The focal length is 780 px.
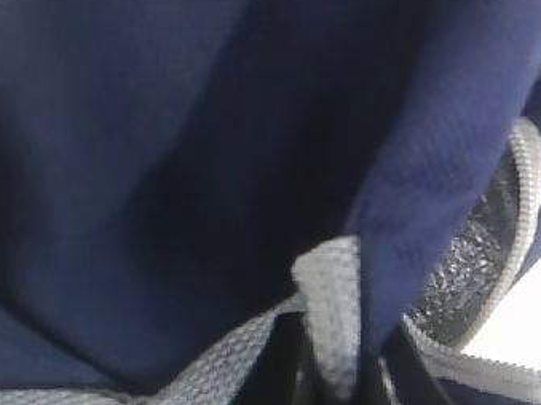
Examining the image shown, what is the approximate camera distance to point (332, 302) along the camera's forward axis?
10.2 centimetres

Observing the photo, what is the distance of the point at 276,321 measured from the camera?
0.114m

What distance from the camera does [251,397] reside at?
92mm

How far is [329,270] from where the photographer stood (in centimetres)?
10.2

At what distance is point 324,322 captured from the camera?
0.336 feet

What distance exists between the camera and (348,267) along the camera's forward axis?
0.103m
